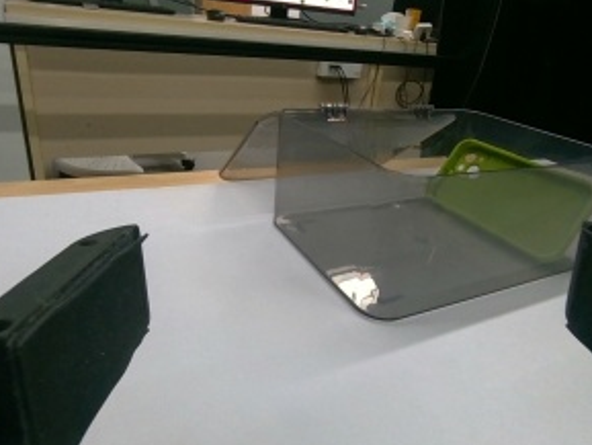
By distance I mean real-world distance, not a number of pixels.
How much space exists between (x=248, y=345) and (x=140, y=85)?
1278mm

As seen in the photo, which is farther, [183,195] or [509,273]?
[183,195]

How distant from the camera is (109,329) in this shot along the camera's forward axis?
7.7 cm

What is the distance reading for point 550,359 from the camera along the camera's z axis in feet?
0.849

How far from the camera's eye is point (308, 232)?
33.0 cm

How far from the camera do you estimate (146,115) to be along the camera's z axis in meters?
1.396

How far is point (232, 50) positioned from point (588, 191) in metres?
0.967

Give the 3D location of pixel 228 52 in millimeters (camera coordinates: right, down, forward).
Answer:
(-169, -428, 1110)

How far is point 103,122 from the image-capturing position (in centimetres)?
134.8

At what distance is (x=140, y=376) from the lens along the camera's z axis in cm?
22.0

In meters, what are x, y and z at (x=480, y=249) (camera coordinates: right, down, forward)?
(0.122, 0.017, 0.289)

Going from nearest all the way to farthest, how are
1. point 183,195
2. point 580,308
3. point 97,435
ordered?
point 580,308
point 97,435
point 183,195

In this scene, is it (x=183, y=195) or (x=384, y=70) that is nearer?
(x=183, y=195)

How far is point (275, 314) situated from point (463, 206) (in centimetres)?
13.2

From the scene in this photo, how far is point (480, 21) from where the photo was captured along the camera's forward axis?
1402 mm

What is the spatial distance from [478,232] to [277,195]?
6.45 inches

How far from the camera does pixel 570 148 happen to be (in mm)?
364

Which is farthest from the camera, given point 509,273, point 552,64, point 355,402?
point 552,64

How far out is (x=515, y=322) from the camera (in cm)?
29.0

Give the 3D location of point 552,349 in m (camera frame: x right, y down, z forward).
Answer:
(0.156, 0.078, 0.267)

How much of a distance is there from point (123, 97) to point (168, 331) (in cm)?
125.7

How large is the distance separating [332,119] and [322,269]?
0.145 metres
